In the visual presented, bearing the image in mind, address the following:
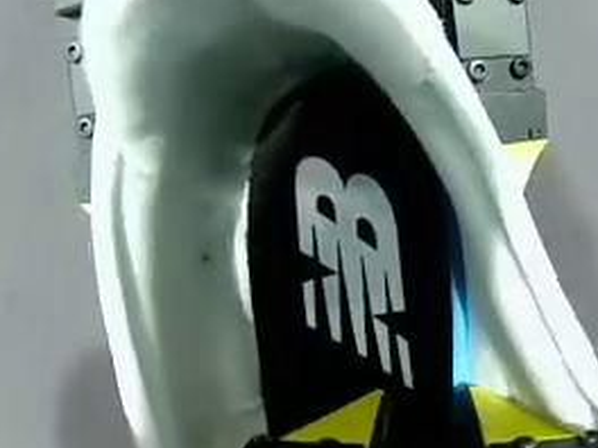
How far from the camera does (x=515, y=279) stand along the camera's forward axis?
80mm

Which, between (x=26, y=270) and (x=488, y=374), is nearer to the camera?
(x=488, y=374)

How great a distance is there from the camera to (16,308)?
7.02 inches

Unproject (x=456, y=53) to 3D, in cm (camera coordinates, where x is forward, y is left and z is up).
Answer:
(11.0, -3.8, 4.3)

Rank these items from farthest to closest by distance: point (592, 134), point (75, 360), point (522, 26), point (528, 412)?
point (75, 360) > point (592, 134) > point (522, 26) > point (528, 412)

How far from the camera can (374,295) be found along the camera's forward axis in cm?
11.4

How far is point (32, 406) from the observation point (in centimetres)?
17.7

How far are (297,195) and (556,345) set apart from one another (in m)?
0.07

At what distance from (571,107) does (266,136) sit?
0.12 metres

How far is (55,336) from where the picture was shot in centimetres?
17.6

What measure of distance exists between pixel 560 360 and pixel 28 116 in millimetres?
209

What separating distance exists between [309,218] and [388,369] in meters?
0.04

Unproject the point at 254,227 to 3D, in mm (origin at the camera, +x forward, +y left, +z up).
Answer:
(122, 11, -1)

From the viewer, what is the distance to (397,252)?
111 millimetres

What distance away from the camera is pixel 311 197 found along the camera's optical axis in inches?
4.66

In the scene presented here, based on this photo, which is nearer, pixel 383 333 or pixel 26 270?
pixel 383 333

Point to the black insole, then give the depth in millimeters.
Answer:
[349, 265], 117 millimeters

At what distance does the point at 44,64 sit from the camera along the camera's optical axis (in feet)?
0.59
